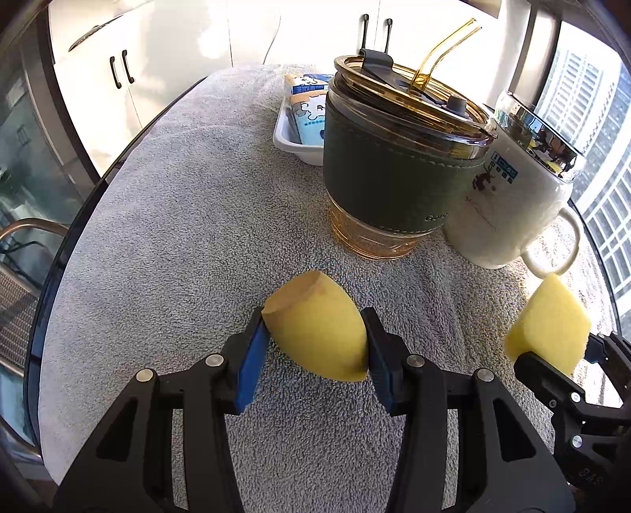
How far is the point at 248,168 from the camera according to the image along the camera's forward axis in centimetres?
20.8

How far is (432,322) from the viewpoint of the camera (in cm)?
13.6

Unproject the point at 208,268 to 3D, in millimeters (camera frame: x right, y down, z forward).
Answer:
(-70, 11, 153)

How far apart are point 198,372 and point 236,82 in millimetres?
483

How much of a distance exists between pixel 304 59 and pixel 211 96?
0.333 m

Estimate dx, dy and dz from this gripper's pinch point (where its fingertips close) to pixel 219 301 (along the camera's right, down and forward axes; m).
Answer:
(-0.057, -0.004, 0.010)

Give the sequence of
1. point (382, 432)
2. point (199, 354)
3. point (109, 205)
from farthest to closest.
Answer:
point (109, 205) → point (199, 354) → point (382, 432)

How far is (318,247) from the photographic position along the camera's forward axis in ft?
0.539

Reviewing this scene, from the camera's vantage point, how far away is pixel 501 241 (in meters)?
0.132

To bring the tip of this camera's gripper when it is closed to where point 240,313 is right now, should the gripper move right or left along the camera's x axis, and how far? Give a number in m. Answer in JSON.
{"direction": "left", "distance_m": 0.043}

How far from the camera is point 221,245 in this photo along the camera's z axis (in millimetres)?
164

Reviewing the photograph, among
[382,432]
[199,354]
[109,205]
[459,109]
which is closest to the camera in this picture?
[459,109]

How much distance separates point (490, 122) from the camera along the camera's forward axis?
0.082 metres

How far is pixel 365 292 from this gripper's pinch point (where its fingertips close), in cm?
3.8

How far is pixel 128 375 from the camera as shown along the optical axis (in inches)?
4.20

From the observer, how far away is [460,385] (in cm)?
6.5

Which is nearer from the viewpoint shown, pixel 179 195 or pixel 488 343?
pixel 488 343

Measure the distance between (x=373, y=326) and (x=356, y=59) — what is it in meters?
0.138

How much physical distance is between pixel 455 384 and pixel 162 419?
10.0cm

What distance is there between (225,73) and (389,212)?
0.553 metres

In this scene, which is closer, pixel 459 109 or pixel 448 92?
pixel 459 109

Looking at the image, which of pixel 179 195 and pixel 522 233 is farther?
pixel 179 195

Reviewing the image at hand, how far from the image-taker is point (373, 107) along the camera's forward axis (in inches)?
3.13

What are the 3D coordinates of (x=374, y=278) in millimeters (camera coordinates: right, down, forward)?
(40, 16, 154)

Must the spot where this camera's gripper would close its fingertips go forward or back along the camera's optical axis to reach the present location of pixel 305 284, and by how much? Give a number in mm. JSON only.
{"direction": "back", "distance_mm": 26}

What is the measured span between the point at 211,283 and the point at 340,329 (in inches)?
3.71

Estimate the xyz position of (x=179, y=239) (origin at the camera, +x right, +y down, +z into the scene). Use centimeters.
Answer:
(-10.1, -1.0, 16.4)
